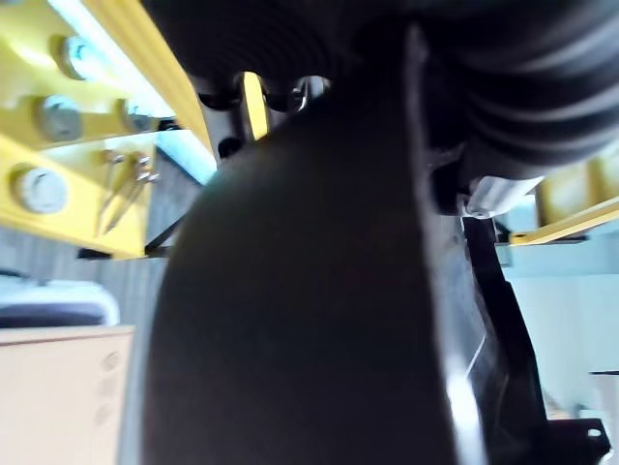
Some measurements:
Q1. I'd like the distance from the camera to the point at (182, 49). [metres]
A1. Seen from the camera, the point at (182, 49) lies at a depth of 0.072 metres.

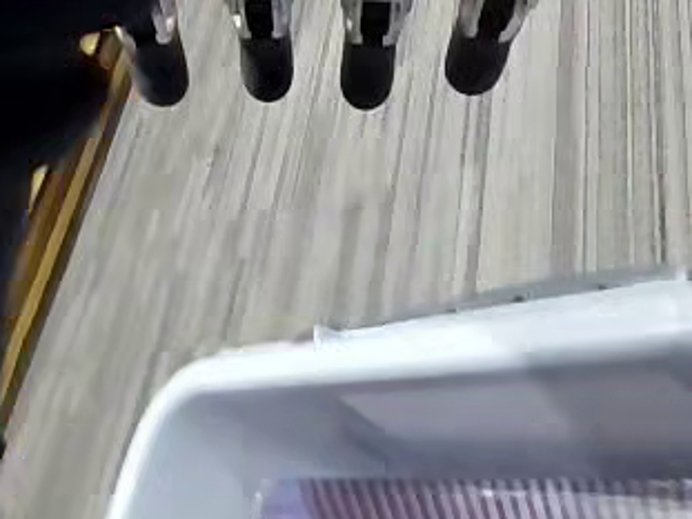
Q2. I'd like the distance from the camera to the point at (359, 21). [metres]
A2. Seen from the camera, the point at (359, 21) lies at a depth of 0.175 metres.

